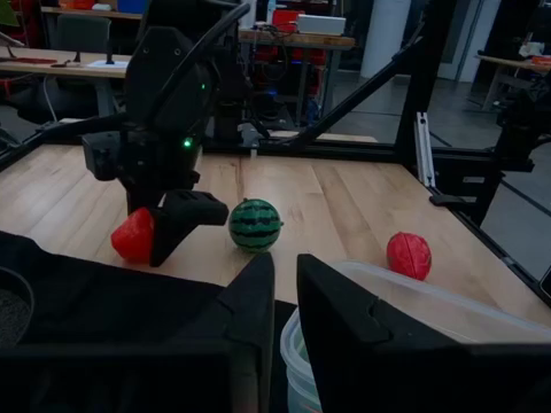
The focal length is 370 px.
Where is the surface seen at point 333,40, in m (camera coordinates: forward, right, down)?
(2.463, 0.374, -1.085)

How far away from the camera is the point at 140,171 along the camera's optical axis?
0.339 metres

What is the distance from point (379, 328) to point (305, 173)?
2.129ft

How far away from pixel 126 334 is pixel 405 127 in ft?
2.225

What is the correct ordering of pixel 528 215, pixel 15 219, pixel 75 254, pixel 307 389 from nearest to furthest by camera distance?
pixel 307 389 < pixel 75 254 < pixel 15 219 < pixel 528 215

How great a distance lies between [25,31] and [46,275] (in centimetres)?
390.1

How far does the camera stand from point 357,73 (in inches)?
200.56

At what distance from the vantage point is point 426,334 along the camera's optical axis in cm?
6.3

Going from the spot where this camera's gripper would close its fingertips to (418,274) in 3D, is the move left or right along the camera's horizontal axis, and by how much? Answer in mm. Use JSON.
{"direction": "right", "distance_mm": 150}

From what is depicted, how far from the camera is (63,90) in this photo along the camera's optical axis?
8.472 ft

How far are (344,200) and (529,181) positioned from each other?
10.892ft

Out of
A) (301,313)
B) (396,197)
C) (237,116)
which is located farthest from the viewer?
(237,116)

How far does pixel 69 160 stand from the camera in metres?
0.653

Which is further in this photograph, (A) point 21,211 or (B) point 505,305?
(A) point 21,211

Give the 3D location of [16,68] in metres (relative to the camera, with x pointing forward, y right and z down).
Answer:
(2.017, -1.473, -0.788)

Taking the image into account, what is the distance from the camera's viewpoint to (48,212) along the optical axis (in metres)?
0.481

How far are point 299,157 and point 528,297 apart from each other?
473mm

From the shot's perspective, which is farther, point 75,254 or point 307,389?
point 75,254

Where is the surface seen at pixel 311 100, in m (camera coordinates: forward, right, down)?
(3.518, 0.331, -0.993)

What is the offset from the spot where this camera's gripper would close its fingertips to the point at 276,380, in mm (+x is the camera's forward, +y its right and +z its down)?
(171, -3, 112)

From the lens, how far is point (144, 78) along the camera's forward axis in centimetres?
28.0

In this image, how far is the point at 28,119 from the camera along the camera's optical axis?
2.633m

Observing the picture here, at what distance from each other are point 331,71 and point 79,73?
1833 millimetres

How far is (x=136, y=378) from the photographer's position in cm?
3.4

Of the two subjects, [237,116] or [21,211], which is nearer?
[21,211]

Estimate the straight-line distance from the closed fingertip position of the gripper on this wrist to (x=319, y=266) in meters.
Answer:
0.017

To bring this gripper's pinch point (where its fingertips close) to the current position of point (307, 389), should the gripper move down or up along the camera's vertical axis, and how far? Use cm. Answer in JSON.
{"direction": "down", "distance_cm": 8.0}
